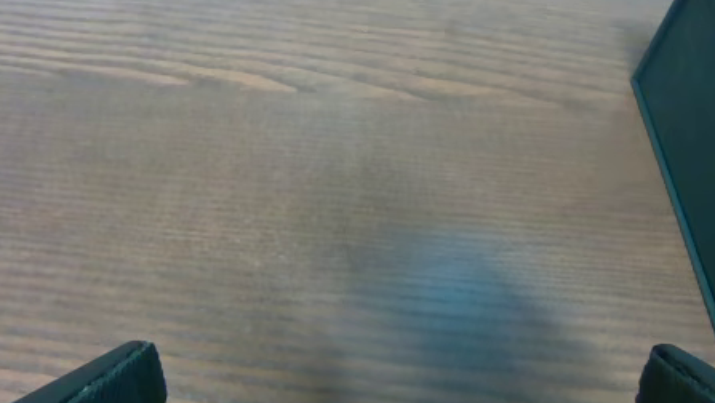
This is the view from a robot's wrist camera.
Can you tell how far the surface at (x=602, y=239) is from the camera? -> 9.8 inches
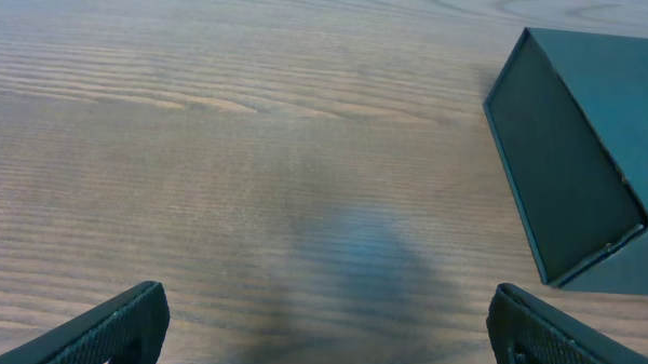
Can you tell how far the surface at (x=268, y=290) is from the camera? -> 8.3 inches
